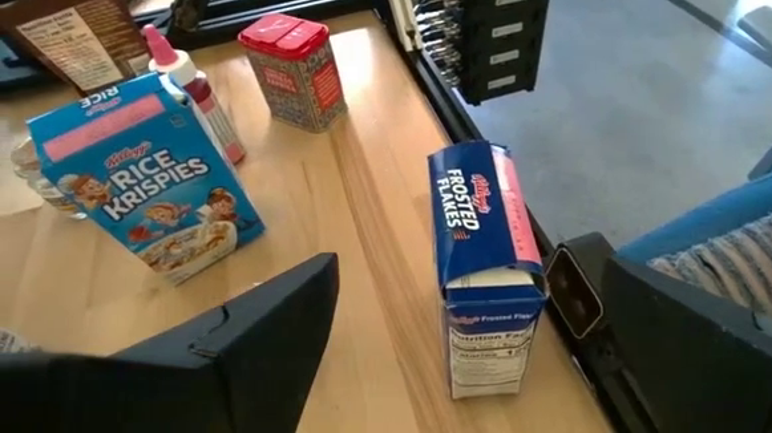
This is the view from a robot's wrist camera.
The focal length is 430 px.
> from the fingertips, is the box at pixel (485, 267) under 9 cm away
yes
